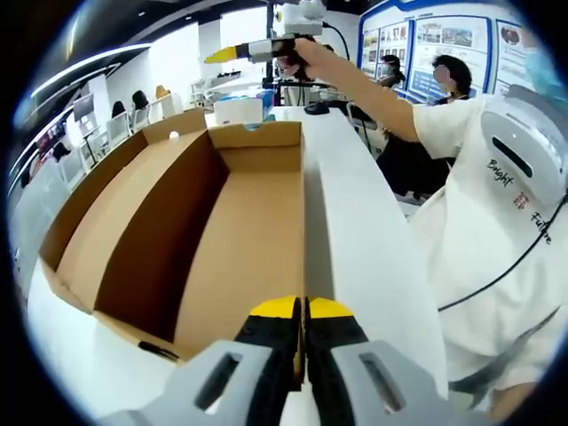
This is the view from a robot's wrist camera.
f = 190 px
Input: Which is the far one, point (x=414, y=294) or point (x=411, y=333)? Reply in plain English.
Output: Looks like point (x=414, y=294).
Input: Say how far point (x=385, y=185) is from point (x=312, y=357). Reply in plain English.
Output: Best guess: 0.304 m.
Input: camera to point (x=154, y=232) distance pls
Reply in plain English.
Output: Looks like 0.146 m.
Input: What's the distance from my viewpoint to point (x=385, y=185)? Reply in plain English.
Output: It's 0.301 m away.
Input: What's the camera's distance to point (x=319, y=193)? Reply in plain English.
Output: Estimated at 0.281 m.
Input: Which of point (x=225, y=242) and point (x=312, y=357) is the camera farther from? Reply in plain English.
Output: Point (x=225, y=242) lies farther out.
